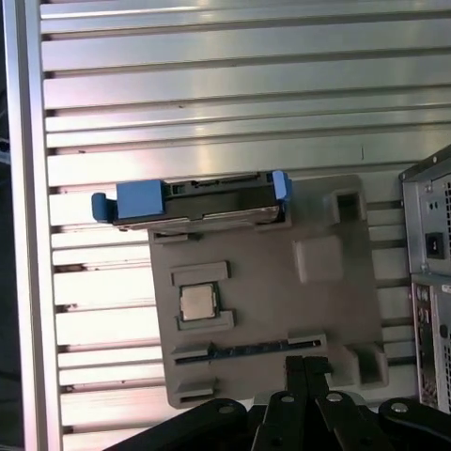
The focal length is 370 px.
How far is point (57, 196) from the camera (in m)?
0.38
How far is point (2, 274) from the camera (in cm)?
117.9
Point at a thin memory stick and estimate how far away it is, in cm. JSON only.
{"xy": [245, 350], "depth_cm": 35.3}
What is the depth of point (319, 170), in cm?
38.1
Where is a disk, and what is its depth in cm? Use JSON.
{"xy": [198, 199], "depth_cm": 22.2}
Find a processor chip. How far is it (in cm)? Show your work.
Pixel: (196, 303)
Edge pixels: (180, 304), (215, 299)
Span in the image = sqrt((215 - 180)^2 + (304 - 299)^2) = 35 px
Physical span ≈ 3.3 cm
Depth = focal length * physical span / span in the image = 370 * 3.3 / 35 = 34.9 cm
